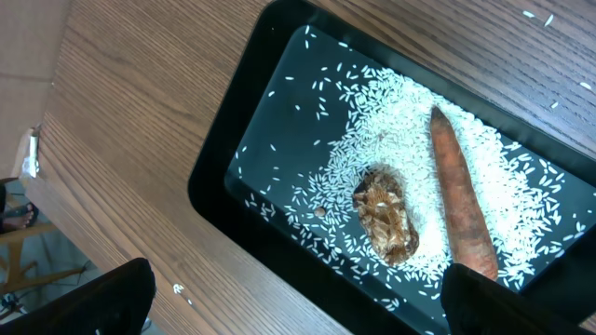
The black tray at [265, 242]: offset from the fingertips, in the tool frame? 2.9 centimeters to the left, 10.6 centimeters down, 14.2 centimeters forward
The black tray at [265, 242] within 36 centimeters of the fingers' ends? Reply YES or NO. YES
